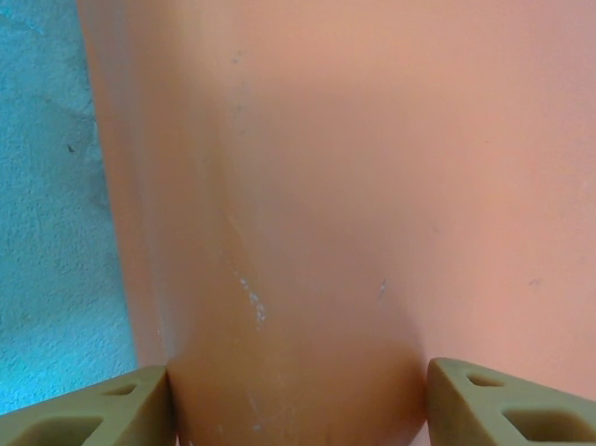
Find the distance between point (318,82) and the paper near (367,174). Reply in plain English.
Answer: approx 0.018 meters
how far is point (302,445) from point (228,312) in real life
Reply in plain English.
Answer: Around 0.025 meters, point to point.
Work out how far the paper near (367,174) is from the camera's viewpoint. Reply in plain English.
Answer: 0.078 meters, roughly.
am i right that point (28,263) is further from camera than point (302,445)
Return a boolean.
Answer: true
